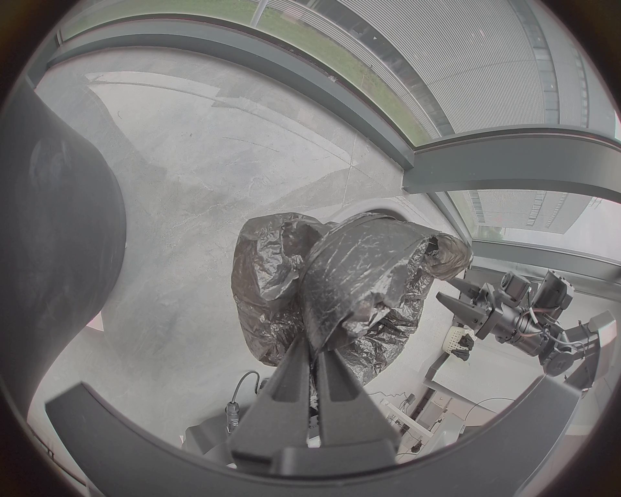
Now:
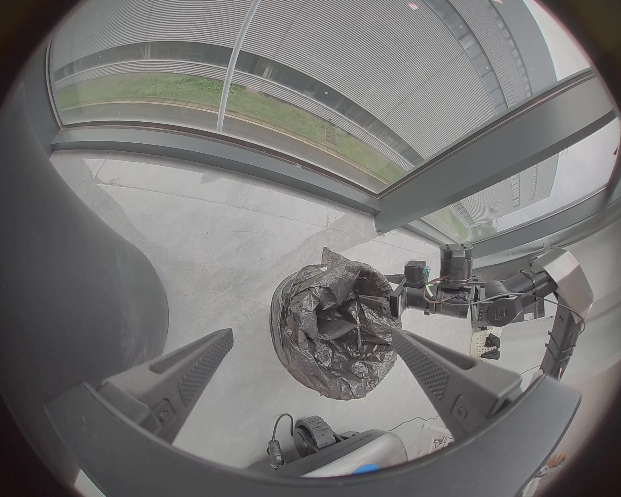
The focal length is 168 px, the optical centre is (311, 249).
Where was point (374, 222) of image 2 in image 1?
[403, 177]
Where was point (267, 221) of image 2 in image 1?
[275, 134]
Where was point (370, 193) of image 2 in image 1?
[408, 142]
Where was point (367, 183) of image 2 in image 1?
[407, 130]
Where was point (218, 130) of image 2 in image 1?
[237, 21]
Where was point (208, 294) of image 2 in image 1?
[177, 215]
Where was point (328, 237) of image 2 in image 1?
[348, 176]
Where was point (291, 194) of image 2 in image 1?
[315, 110]
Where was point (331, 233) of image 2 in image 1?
[352, 172]
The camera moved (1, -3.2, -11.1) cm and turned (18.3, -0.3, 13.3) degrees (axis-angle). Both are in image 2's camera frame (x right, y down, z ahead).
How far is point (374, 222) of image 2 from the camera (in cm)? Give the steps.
In image 1: (403, 177)
Lens distortion: too large to triangulate
Estimated depth ≈ 74.4 cm
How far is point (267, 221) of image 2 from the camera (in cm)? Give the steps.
In image 1: (275, 134)
Lens distortion: too large to triangulate
Estimated depth ≈ 48.7 cm
